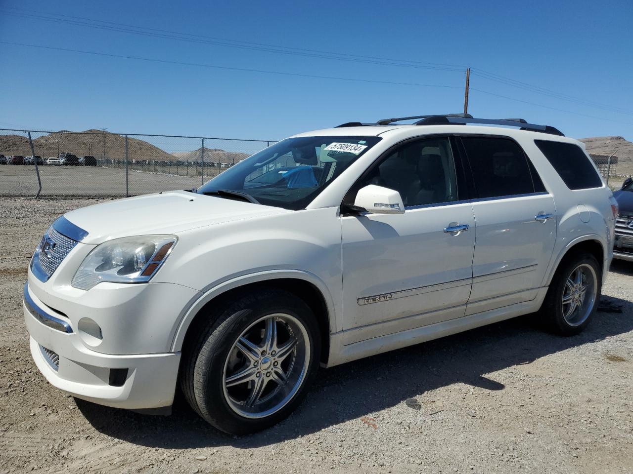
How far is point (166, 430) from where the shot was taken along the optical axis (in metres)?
2.92

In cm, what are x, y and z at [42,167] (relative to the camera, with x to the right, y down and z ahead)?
(-1475, -377, 2666)

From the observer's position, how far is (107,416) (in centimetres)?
301

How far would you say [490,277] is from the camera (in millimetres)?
3850

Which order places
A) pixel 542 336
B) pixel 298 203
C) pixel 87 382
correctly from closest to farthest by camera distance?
pixel 87 382
pixel 298 203
pixel 542 336

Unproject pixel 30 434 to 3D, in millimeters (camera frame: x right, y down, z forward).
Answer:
(-1610, 1117, 2789)

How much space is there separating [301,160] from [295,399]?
1801 millimetres

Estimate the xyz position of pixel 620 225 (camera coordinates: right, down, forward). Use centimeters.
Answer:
(457, -17, 743)

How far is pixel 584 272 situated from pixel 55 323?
459 centimetres

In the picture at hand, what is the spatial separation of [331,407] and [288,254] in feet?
3.70

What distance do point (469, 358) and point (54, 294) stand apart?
318 cm

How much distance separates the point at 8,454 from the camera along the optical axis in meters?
2.61

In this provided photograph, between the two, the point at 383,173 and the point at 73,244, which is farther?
the point at 383,173

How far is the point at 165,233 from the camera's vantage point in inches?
104

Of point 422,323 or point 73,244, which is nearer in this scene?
point 73,244

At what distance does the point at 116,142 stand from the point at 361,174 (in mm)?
55186

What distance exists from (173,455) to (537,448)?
208cm

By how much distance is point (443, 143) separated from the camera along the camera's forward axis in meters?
3.83

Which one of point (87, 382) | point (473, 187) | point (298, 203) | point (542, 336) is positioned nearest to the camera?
point (87, 382)

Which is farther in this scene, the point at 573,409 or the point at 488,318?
the point at 488,318

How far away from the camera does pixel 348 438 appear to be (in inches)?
115

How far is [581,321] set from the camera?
15.9 ft

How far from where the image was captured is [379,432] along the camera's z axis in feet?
9.83
